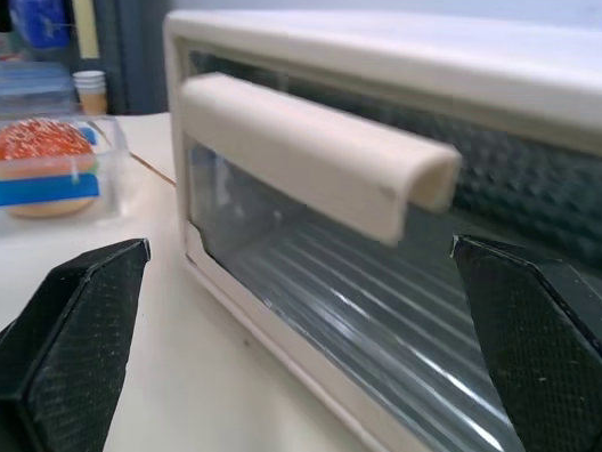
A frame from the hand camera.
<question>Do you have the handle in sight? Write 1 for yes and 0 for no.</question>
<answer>1</answer>
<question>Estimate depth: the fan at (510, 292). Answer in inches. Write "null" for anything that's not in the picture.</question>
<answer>null</answer>
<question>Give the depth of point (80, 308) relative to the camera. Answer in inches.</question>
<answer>Approximately 2.6 inches.</answer>
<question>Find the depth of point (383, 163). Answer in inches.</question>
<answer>Roughly 5.1 inches from the viewpoint.</answer>
